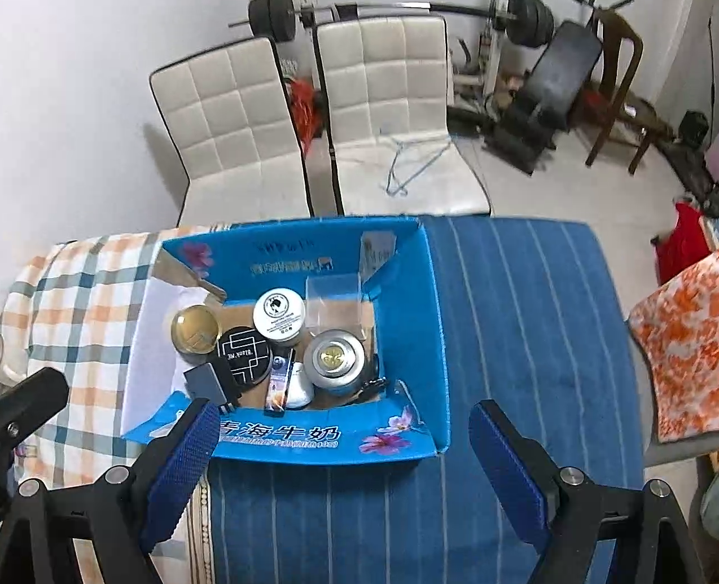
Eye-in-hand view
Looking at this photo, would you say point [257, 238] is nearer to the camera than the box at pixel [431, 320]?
Nope
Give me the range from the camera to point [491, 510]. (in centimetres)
33.5
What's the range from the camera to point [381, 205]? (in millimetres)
940
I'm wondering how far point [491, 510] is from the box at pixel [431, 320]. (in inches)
9.9
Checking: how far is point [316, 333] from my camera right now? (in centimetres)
39.8
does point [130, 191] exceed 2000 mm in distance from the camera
Nope
